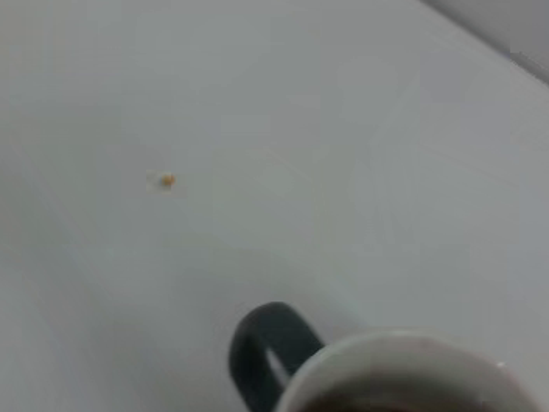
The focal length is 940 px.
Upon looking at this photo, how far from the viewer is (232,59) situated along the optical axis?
0.469 meters

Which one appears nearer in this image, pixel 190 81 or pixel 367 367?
pixel 367 367

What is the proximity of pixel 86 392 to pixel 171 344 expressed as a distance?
37mm

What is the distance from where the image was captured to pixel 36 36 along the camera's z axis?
18.44 inches

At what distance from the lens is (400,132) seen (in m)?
0.444

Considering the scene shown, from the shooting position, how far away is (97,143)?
42.5cm

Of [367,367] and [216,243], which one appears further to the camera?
[216,243]

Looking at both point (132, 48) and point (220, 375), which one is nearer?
point (220, 375)

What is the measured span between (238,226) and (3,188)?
10.3 cm

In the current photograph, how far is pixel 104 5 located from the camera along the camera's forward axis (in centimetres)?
48.9

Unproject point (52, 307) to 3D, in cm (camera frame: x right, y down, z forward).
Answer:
(-8.7, 4.0, 36.6)

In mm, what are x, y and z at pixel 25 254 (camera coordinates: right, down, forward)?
(-102, 20, 381)

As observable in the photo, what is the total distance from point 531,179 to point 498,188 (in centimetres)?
1.7

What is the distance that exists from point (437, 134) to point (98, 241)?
0.548 feet

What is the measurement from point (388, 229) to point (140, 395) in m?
0.130

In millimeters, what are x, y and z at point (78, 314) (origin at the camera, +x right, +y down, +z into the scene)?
(-77, 43, 365)

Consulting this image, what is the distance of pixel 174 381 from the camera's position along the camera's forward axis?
34.9 centimetres

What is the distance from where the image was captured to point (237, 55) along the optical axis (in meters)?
0.471

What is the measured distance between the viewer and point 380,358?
28.8cm

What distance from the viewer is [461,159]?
436mm

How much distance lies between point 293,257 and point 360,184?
0.172 ft
